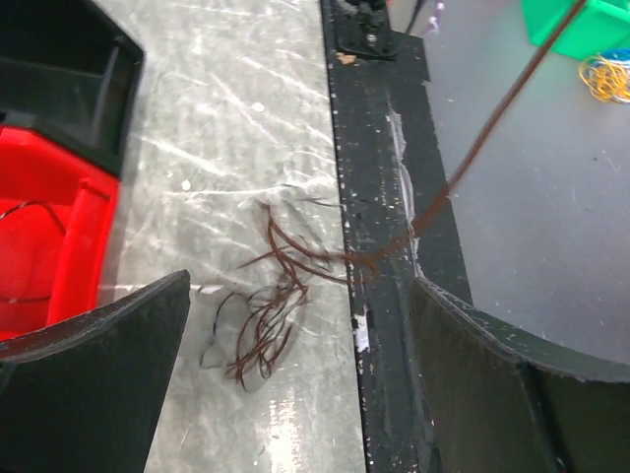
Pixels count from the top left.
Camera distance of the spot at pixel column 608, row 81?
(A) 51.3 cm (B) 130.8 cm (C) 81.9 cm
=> A
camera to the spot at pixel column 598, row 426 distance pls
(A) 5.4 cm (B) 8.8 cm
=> A
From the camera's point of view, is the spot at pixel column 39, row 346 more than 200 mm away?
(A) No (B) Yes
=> A
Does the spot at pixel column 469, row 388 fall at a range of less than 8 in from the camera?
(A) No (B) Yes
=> B
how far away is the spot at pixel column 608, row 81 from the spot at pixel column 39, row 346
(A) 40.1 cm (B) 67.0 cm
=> B
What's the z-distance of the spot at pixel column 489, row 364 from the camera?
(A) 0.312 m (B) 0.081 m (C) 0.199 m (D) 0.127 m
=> B
